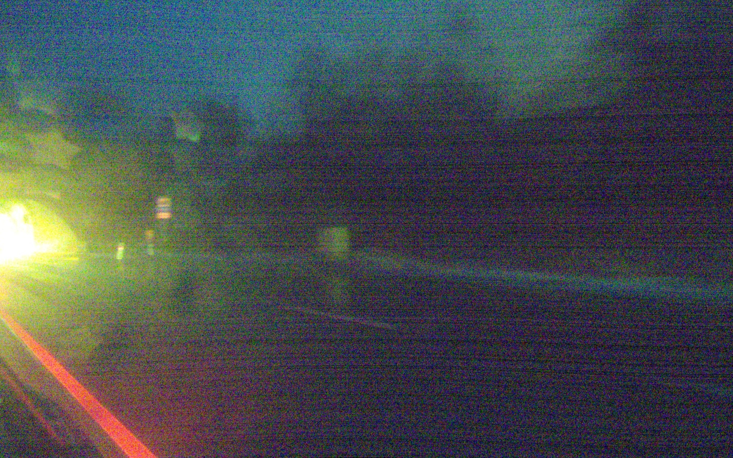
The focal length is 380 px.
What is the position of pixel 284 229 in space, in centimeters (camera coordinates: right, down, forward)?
(-467, 11, 2326)

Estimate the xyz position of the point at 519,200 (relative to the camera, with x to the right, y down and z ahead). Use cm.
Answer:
(617, -103, 1486)

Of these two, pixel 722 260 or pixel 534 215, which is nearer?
pixel 722 260

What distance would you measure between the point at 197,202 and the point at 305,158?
18.0 metres

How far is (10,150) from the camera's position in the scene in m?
35.6

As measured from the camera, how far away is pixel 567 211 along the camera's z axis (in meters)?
12.8

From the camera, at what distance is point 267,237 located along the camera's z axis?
77.1ft

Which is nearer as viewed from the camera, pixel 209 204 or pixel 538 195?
pixel 538 195

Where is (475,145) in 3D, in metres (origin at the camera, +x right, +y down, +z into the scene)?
(4.47, -3.09, 14.78)

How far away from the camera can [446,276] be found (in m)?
12.8

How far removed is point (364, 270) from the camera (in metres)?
14.8

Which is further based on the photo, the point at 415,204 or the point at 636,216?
the point at 415,204

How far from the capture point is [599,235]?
11.4 meters

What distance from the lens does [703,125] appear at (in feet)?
34.0

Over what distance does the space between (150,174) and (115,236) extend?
21.6ft

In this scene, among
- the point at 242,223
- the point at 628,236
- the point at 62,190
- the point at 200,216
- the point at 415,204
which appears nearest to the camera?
the point at 628,236

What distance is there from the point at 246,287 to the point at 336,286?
37.1ft

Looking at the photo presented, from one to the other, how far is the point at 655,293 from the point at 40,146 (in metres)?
51.2

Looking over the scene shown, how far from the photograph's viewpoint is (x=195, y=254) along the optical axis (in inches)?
1003

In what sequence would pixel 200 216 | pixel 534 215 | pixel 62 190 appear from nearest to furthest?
pixel 534 215, pixel 200 216, pixel 62 190

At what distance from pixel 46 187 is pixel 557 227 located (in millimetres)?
40748

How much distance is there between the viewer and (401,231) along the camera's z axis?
1691 cm

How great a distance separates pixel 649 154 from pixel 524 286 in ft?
19.2
